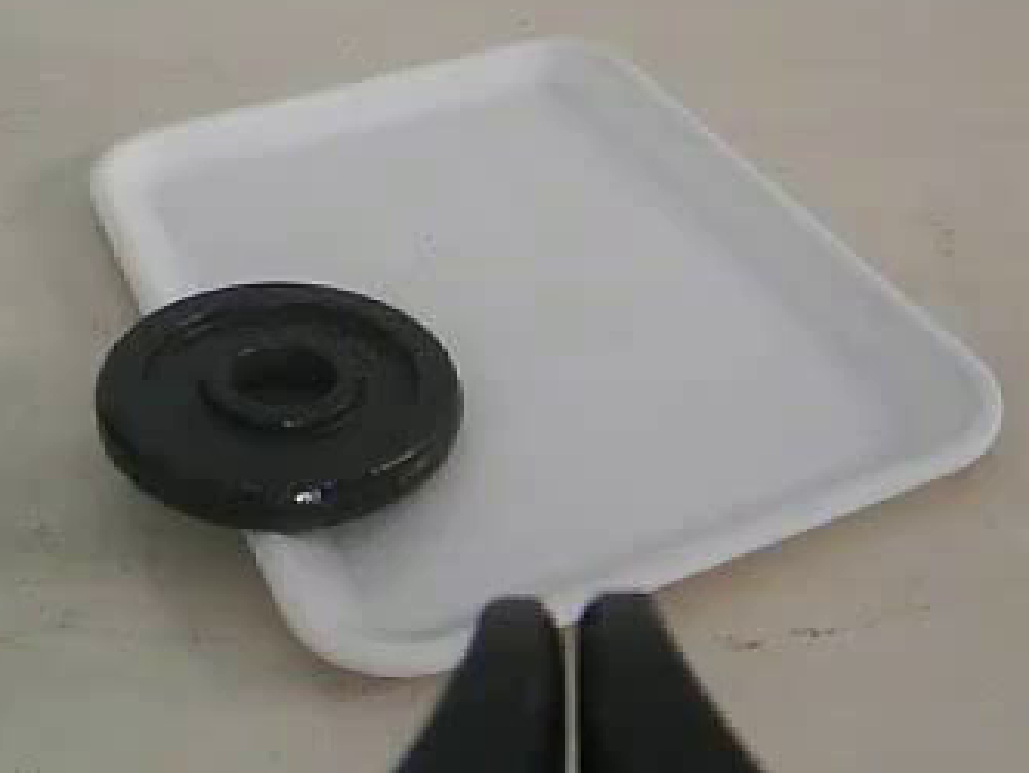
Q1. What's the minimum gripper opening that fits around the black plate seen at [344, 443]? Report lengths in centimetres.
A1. 9.0

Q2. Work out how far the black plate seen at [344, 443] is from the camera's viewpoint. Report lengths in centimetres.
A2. 37.8

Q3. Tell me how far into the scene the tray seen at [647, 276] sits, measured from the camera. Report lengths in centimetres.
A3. 47.2

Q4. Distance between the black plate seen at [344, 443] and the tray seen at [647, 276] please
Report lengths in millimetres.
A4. 131

